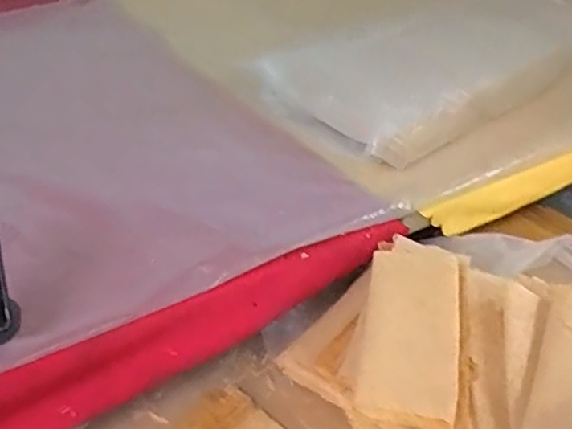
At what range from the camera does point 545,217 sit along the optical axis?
1196 millimetres

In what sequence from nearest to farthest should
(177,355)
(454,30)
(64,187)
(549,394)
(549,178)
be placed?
(549,394)
(177,355)
(64,187)
(549,178)
(454,30)

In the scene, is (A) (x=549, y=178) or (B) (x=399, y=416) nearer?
(B) (x=399, y=416)

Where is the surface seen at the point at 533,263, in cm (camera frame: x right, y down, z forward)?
(38.3, 7.7, 97.3)

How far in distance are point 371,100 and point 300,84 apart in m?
0.128

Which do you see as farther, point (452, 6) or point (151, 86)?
point (452, 6)

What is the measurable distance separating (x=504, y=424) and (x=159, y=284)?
403 mm

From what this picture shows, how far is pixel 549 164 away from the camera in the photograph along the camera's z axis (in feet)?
3.558

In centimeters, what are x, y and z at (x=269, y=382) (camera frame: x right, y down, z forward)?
(-2.2, 21.4, 78.1)

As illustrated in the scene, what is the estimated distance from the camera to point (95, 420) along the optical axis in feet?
2.252

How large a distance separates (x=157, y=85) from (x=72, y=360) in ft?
1.833

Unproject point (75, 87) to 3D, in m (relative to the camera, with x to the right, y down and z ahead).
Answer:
(-0.371, -0.223, 1.056)

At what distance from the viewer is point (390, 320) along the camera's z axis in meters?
0.706

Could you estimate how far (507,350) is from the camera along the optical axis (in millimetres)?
695

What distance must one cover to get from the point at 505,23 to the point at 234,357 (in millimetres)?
1076

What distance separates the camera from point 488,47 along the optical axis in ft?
4.282

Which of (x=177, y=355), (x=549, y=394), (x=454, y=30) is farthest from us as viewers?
(x=454, y=30)

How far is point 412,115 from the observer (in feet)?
3.367

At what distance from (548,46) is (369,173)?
0.675m

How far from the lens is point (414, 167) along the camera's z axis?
1.041 m

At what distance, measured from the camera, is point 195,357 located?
73.8 cm

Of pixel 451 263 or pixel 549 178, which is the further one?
pixel 549 178

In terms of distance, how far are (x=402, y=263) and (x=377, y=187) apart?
259mm
